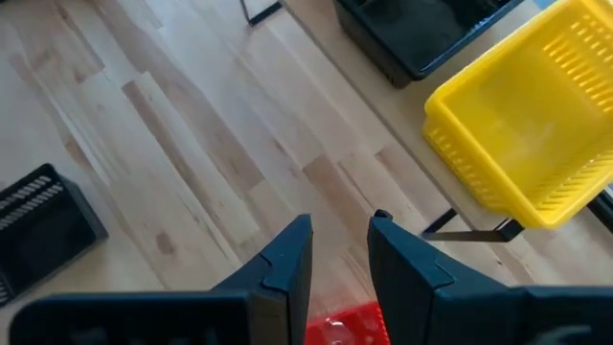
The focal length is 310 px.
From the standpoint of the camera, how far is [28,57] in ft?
1.457

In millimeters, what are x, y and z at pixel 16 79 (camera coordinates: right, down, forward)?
(-421, -134, 437)

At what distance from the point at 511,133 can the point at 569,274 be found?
26.5cm

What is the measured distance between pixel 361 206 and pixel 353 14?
0.244 m

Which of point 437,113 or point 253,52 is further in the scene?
point 253,52

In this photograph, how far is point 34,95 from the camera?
433 millimetres

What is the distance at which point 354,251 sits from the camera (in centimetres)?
40.4

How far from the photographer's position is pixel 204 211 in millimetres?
407

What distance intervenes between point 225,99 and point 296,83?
103 millimetres

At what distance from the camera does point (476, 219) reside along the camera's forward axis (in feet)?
0.859

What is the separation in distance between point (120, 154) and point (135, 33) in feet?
0.609

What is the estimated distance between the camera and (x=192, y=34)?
45.6 centimetres

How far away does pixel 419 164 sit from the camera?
27.8cm

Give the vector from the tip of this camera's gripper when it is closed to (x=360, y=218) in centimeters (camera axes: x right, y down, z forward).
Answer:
(5.3, 4.1, 30.3)

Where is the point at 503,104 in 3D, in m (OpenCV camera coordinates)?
(0.173, -0.062, 0.279)

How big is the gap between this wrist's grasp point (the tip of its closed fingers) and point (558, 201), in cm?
18.6

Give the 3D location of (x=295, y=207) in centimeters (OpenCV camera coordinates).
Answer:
(-2.3, 4.5, 41.1)

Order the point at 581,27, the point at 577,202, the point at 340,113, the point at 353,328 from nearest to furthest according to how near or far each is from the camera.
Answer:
1. the point at 577,202
2. the point at 581,27
3. the point at 353,328
4. the point at 340,113

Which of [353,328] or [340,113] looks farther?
[340,113]

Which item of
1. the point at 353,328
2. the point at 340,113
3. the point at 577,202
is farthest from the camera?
the point at 340,113

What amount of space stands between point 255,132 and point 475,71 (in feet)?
0.934

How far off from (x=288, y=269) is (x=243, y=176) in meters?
0.362

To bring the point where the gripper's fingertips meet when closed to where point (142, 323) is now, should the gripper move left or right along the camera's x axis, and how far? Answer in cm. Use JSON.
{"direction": "left", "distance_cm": 3.0}

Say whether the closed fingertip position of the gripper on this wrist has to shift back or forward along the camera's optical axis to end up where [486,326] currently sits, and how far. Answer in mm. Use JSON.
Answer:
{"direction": "back", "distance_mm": 63}

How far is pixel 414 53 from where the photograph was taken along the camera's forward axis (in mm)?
289

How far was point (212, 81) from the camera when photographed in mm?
443

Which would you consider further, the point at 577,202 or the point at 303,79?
the point at 303,79
